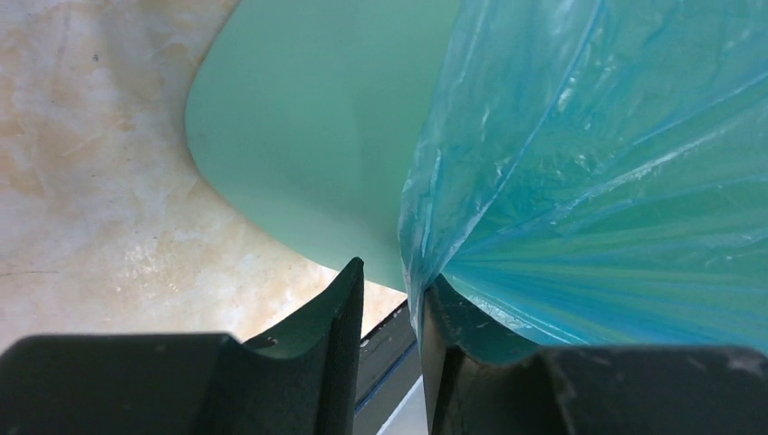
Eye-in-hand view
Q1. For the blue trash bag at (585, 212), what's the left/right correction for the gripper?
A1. 6.5 centimeters right

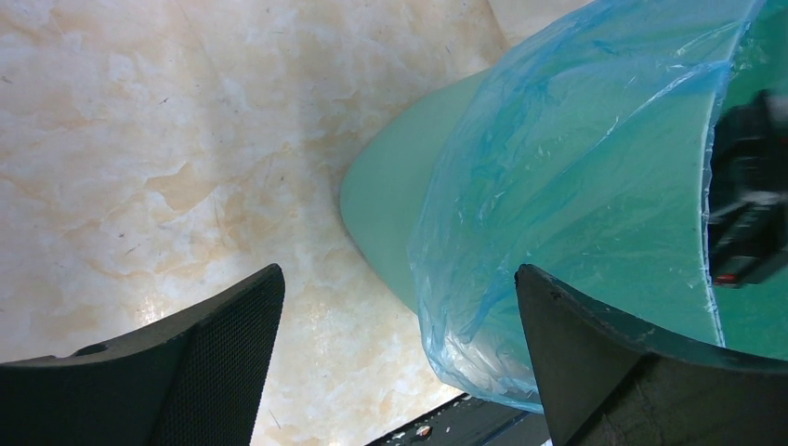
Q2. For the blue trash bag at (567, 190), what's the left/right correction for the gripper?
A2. 6.1 centimeters right

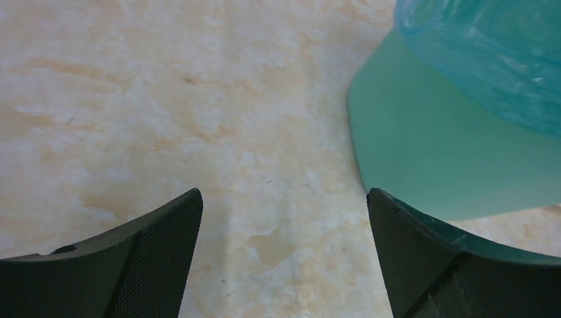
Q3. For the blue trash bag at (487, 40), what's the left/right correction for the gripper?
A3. 10.8 centimeters right

